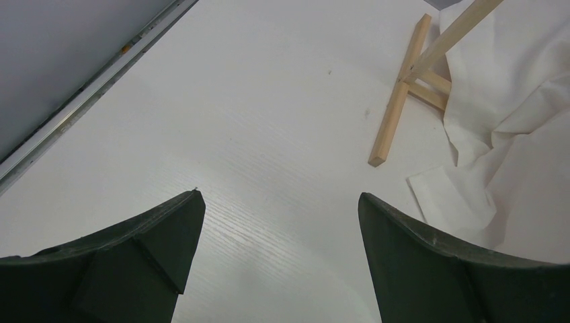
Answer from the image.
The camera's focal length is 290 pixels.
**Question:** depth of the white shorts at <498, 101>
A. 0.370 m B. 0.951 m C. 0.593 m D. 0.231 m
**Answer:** A

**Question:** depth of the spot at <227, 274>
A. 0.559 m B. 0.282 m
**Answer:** B

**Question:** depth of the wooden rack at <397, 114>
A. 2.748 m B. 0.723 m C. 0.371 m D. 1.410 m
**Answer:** C

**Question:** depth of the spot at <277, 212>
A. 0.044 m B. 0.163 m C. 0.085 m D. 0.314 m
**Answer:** D

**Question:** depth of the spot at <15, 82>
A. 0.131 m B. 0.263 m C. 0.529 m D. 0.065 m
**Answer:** B

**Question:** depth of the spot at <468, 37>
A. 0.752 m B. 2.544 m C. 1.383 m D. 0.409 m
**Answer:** D

